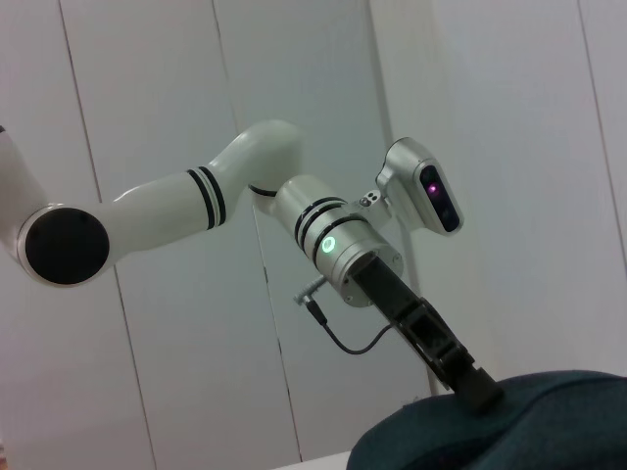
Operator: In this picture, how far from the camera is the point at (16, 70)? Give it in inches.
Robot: Somewhere near 54.7in.
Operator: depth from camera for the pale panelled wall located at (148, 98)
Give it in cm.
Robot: Approximately 141.1cm.
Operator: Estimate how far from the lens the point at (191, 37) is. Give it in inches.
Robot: The camera is 55.0in from the point at (191, 37).
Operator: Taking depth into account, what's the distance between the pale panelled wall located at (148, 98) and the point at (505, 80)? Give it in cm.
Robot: Looks like 88.8cm.
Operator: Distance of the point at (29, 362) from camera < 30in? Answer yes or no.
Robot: no
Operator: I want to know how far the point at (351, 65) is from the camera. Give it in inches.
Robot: It's roughly 54.5in from the lens.
